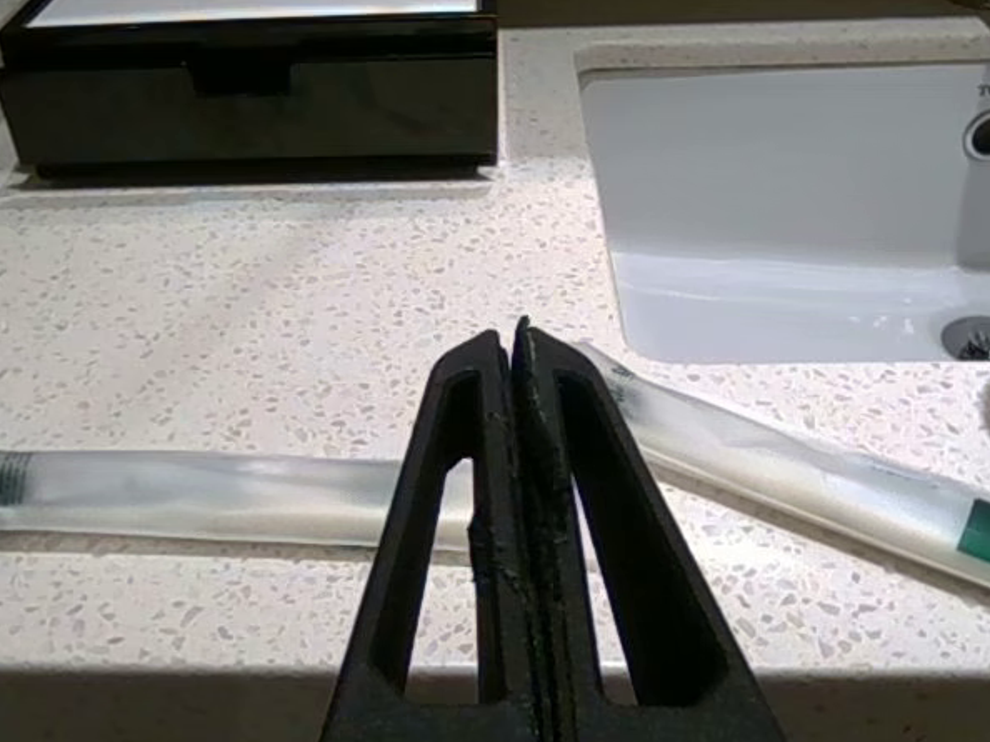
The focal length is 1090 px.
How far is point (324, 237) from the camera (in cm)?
44.5
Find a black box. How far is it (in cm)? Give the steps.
Position in the image: (357, 95)
Edges: (1, 46), (493, 23)
Size in pixels = sqrt((493 - 1)**2 + (46 - 23)**2) = 493 px
Physical size ~ 20.9 cm
Depth = focal length * physical size / size in pixels = 1090 * 20.9 / 493 = 46.2 cm
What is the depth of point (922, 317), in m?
0.638
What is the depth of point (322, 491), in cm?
31.4
